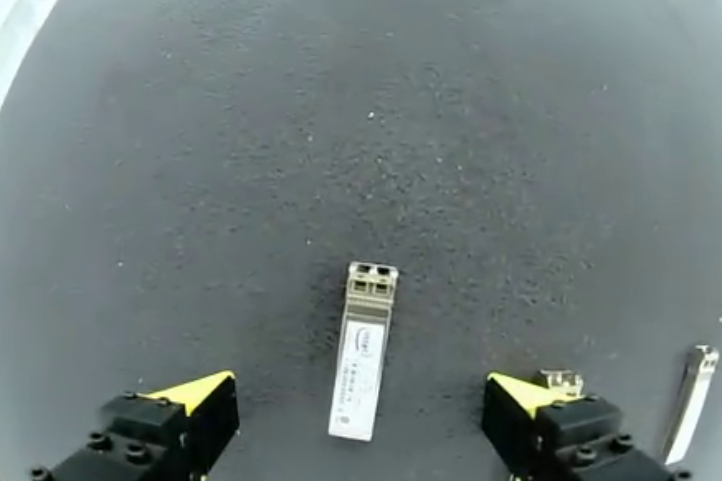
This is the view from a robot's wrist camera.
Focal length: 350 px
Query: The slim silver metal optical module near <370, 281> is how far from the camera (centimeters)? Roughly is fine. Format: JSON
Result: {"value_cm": 10}
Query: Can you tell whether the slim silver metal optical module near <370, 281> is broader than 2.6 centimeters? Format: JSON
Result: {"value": false}
